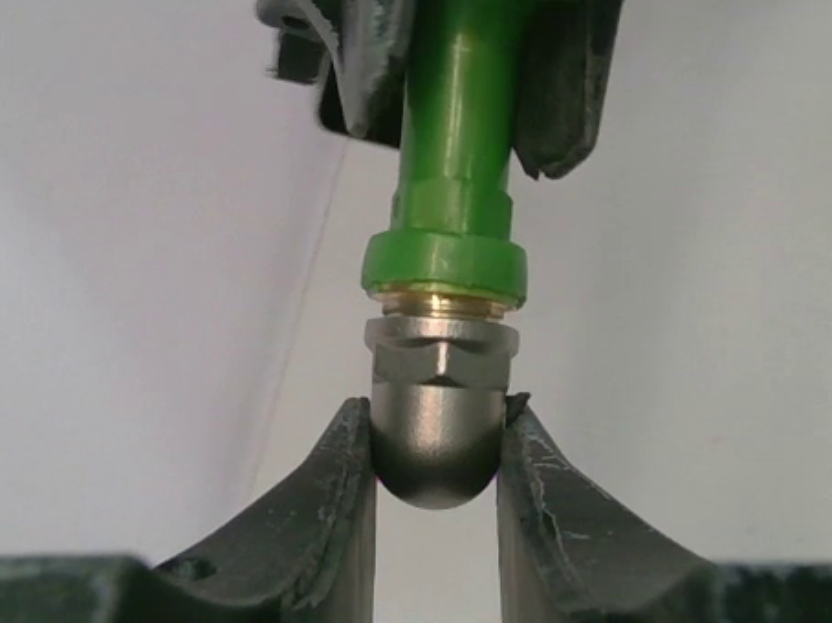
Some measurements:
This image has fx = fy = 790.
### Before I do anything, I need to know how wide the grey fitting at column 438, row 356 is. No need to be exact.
Around 2 centimetres.

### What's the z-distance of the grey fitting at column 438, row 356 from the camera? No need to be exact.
Around 13 centimetres.

